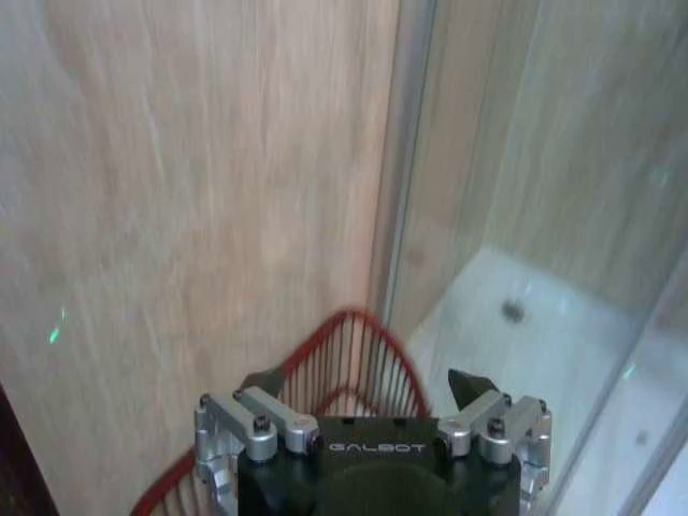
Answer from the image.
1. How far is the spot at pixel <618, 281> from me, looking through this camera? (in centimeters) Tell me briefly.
Depth: 45.5 centimeters.
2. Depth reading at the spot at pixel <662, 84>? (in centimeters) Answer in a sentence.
That's 38.6 centimeters.
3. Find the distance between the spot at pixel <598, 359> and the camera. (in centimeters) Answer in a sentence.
The camera is 49.1 centimeters from the spot at pixel <598, 359>.
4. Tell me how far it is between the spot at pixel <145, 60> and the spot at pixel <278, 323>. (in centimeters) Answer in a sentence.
I get 29.5 centimeters.
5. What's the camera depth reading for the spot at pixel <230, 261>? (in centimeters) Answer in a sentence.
The depth is 39.2 centimeters.
